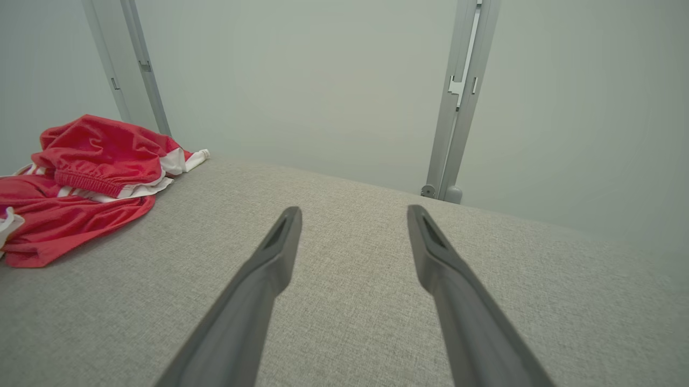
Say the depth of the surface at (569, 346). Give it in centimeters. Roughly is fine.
18 centimeters
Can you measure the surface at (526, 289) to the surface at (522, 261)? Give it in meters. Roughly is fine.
0.04 meters
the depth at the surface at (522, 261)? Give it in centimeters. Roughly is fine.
26 centimeters
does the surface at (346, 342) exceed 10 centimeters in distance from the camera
Yes
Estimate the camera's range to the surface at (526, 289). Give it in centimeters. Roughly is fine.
23 centimeters
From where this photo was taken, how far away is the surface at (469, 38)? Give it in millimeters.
526 millimeters
